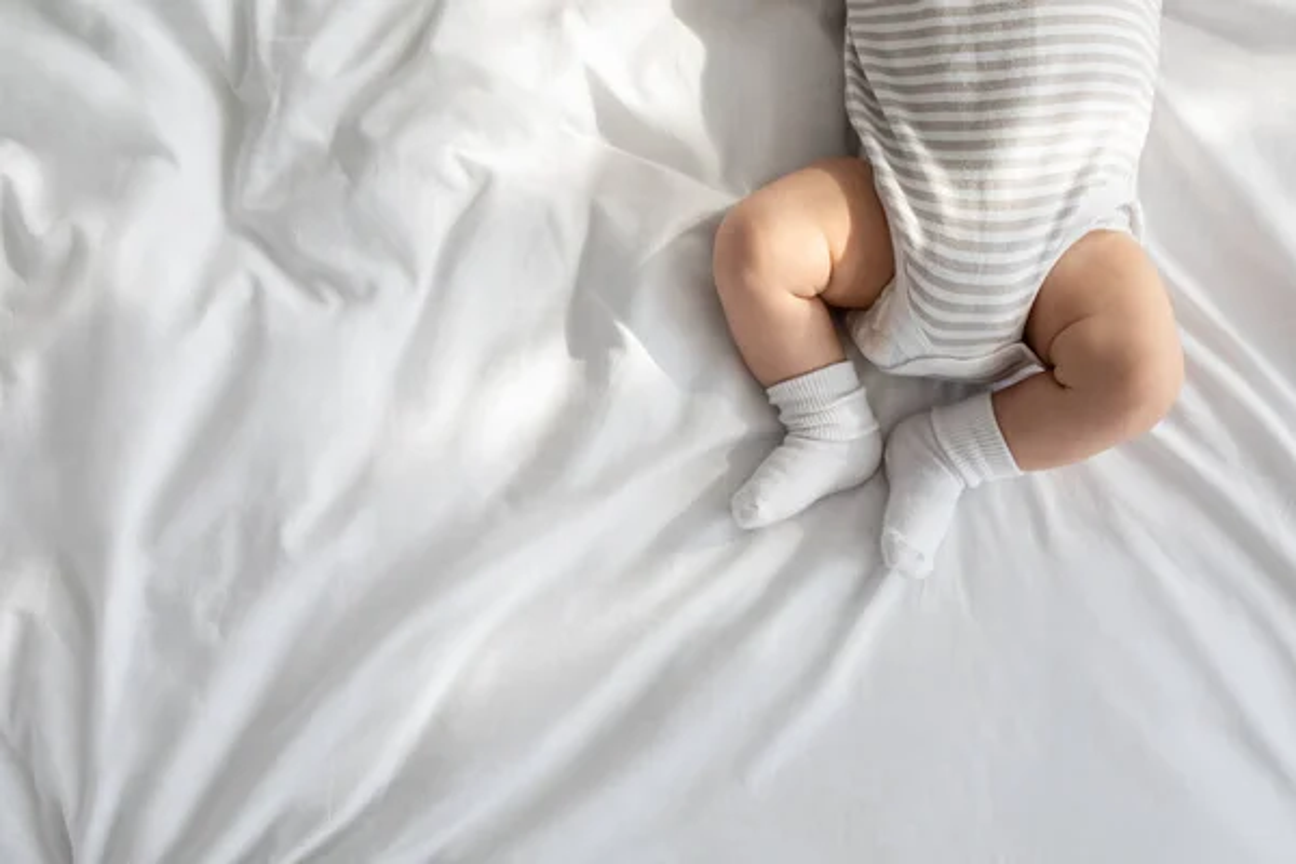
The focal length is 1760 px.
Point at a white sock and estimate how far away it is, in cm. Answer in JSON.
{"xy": [938, 478], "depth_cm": 93.1}
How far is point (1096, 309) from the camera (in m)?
0.920
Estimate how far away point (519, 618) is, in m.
0.907
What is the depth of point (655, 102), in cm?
98.4
